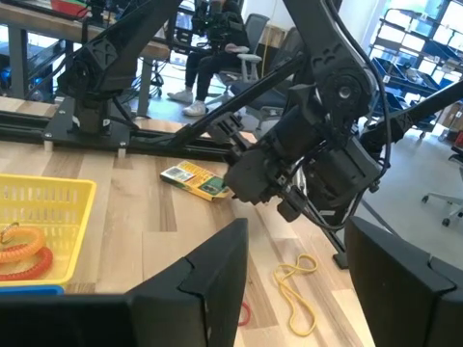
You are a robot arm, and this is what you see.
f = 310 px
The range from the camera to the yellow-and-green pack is five hundred eighteen millimetres.
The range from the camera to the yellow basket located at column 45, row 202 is three hundred forty-six millimetres.
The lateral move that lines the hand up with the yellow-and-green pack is one hundred fifty-two millimetres to the left.
